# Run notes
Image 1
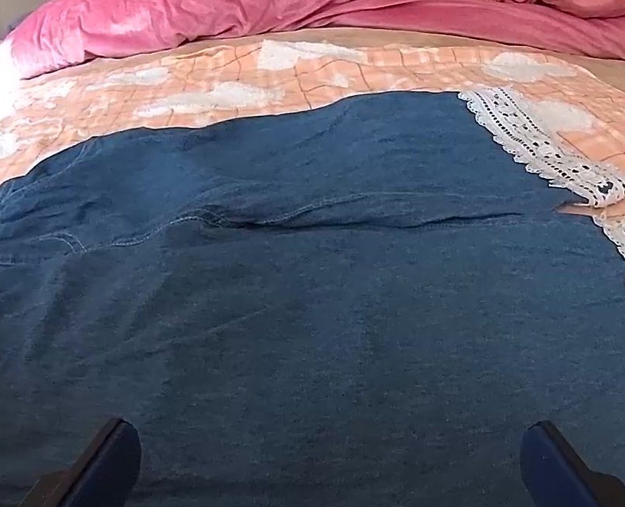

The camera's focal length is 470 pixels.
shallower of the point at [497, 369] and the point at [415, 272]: the point at [497, 369]
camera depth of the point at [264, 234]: 10.1 inches
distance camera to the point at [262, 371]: 7.5 inches
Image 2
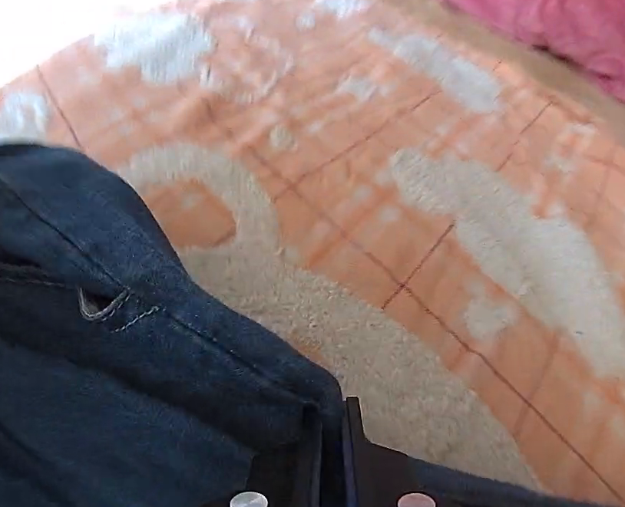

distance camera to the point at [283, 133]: 10.7 inches
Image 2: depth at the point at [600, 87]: 19.4 inches
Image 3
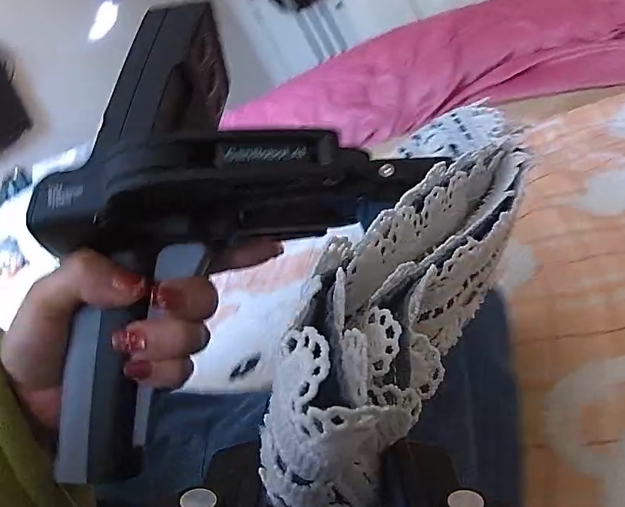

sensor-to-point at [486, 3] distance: 33.1 inches
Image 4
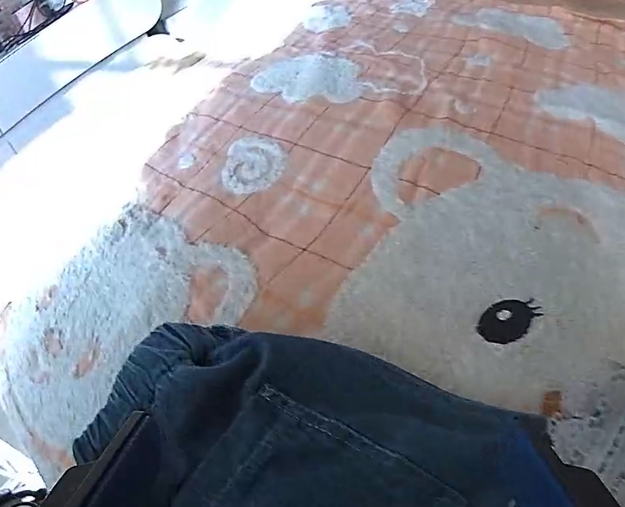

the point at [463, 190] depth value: 11.7 inches
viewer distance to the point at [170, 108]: 20.2 inches
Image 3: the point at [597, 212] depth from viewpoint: 13.2 inches
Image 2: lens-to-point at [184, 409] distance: 5.0 inches
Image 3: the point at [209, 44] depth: 7.9 inches
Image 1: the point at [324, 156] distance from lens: 13.6 inches
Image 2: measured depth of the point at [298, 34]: 15.3 inches
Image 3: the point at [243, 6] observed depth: 131.0 inches
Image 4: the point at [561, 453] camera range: 5.5 inches
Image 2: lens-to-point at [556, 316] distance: 8.0 inches
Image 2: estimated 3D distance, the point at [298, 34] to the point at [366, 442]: 15.0 inches
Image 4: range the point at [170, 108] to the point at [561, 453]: 20.1 inches
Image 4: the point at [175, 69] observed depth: 23.7 inches
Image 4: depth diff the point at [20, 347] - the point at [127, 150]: -6.3 inches
